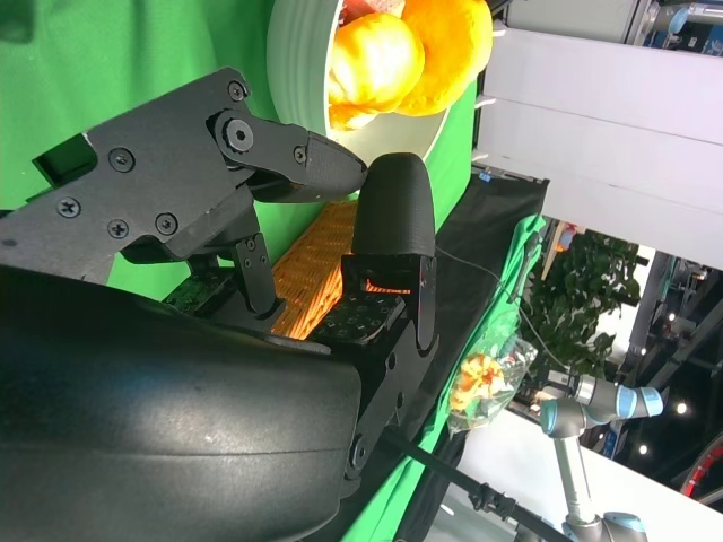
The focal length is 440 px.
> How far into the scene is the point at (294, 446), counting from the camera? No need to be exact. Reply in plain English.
Looks like 9 cm.
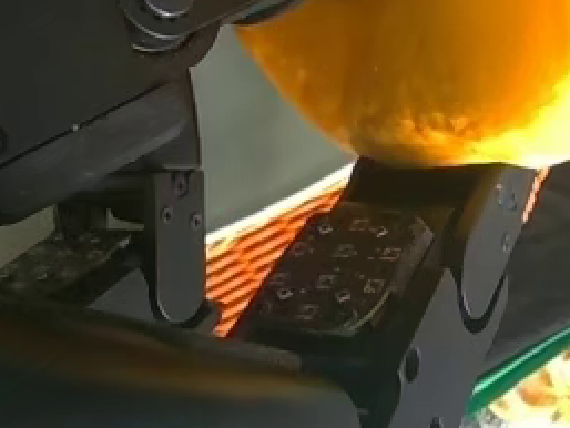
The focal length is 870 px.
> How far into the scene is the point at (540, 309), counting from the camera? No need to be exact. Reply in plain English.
Looks like 83 cm.
